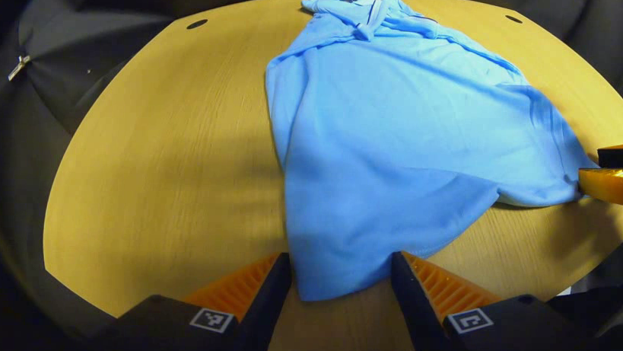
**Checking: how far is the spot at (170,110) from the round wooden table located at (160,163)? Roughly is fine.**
9 cm

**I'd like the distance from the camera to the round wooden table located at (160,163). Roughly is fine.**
21 cm

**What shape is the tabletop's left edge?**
Curved, like a rounded arc.

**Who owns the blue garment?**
The photo doesn't show who owns it, so I can't tell.

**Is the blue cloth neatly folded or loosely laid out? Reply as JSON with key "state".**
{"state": "loosely laid out"}

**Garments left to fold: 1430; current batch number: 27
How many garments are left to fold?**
1430 garments

